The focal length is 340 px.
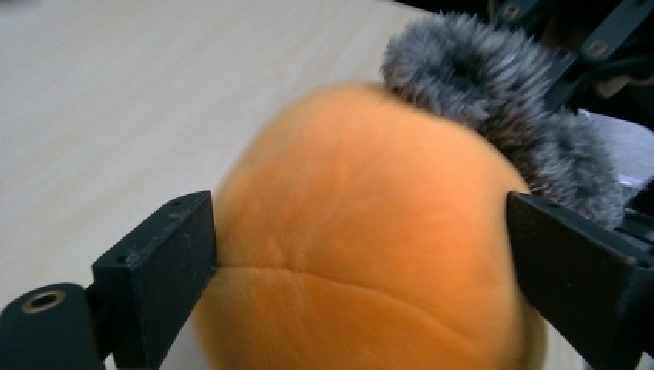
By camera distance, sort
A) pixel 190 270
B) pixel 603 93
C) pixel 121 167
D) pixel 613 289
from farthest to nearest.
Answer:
pixel 121 167 → pixel 603 93 → pixel 190 270 → pixel 613 289

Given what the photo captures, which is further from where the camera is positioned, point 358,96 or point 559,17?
point 559,17

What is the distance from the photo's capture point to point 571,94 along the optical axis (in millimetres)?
119

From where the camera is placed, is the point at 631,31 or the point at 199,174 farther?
the point at 199,174

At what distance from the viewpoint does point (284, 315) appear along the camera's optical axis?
0.087m

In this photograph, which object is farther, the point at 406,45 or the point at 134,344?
the point at 406,45

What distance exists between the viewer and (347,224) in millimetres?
87

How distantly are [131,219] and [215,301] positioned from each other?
0.379 feet

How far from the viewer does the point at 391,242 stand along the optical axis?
0.083 meters

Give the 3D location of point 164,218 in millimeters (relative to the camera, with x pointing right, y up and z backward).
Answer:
(-38, -8, -78)

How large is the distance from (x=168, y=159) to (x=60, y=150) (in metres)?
0.066

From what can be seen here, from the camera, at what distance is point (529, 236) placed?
0.271 ft

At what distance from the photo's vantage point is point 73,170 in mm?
198

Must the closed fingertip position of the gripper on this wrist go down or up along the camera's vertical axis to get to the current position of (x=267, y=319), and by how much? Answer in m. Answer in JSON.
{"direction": "down", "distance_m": 0.028}

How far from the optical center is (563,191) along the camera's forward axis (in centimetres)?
10.6

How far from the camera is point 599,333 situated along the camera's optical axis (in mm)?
65

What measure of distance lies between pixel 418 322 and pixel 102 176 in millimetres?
200

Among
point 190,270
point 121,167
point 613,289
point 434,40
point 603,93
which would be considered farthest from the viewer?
point 121,167

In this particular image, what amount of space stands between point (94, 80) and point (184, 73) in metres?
0.064

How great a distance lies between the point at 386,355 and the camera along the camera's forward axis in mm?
78

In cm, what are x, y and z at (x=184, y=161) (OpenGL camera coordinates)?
(-9.1, 1.5, -21.3)

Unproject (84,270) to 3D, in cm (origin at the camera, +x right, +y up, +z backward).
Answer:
(-11.9, -4.2, -16.2)

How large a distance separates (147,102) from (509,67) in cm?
23.6

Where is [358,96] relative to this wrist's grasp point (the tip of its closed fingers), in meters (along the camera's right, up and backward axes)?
(0.001, 0.038, -0.001)

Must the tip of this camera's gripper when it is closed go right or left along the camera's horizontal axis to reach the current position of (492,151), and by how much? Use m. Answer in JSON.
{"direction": "right", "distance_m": 0.043}

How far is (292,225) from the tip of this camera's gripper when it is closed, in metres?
0.029

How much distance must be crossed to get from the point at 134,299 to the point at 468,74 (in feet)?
0.342
